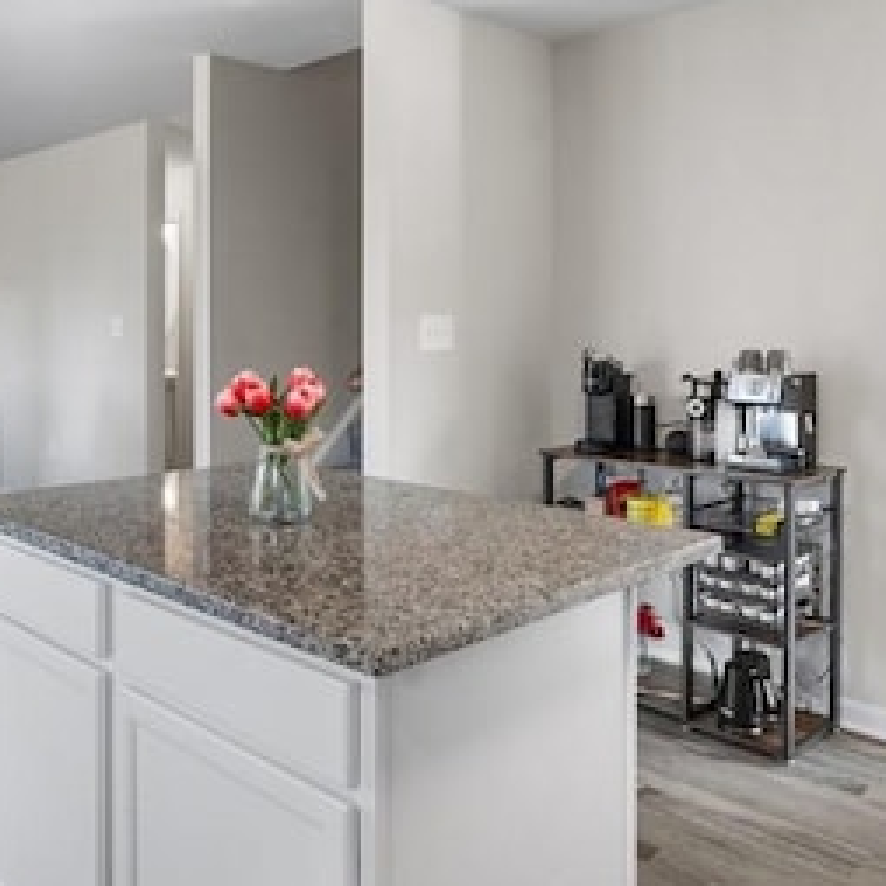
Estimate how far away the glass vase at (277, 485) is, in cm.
192.9
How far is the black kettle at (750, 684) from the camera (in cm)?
301.6
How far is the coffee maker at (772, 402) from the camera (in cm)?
306.2
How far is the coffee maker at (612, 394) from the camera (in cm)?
346.3
